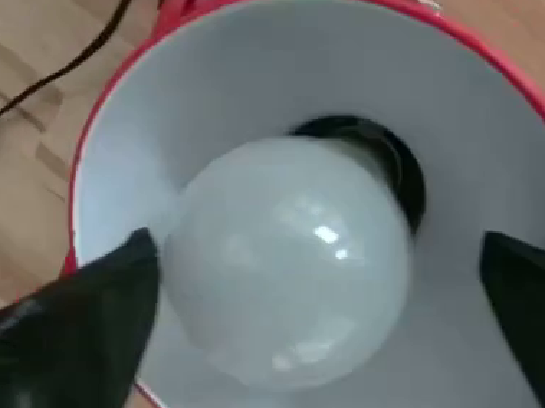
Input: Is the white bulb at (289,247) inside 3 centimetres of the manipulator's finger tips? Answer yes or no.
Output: yes
